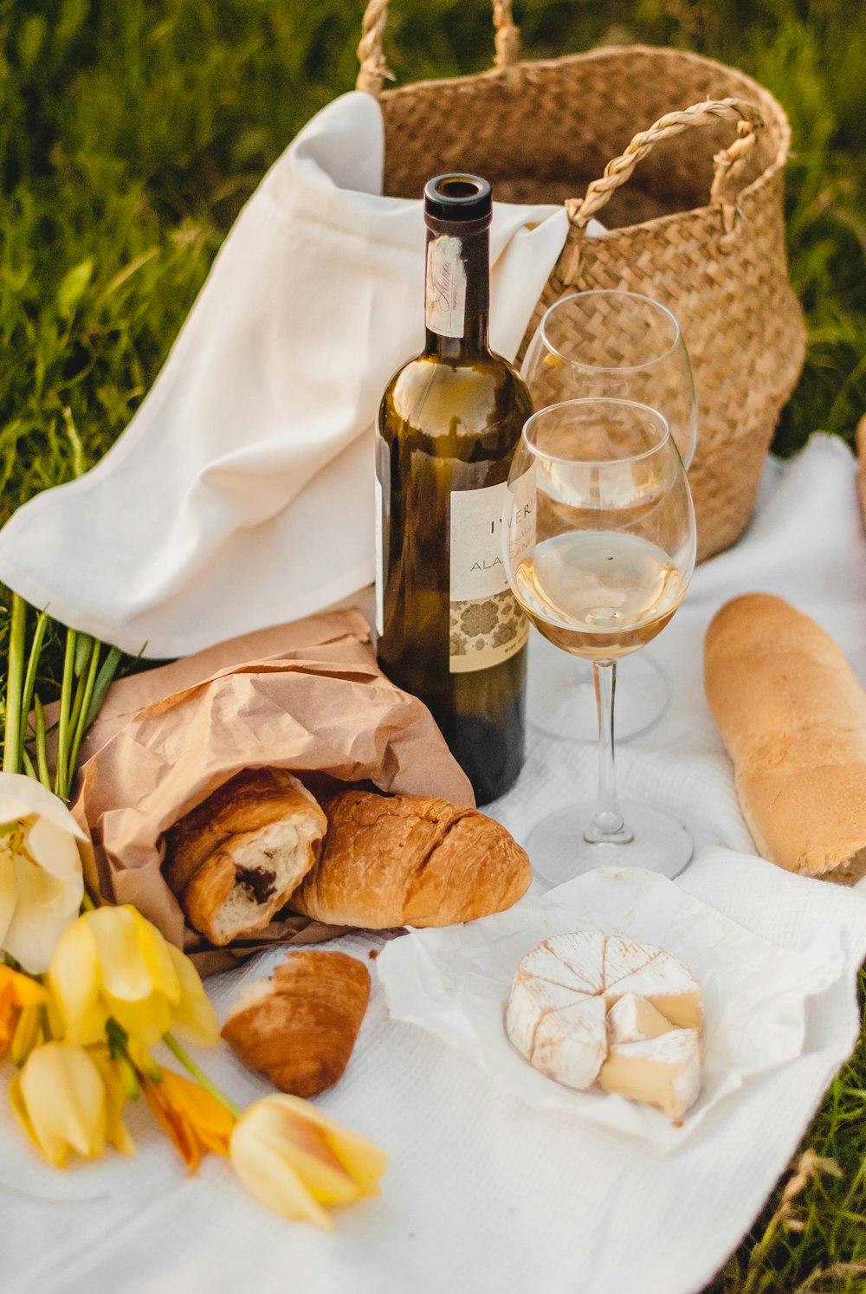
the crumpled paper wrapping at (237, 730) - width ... 15.2 cm
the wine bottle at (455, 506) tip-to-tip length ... 28.6 cm
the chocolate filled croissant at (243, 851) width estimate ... 5.6 cm
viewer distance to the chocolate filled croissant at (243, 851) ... 92.1 cm
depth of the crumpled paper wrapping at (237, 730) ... 95.5 cm
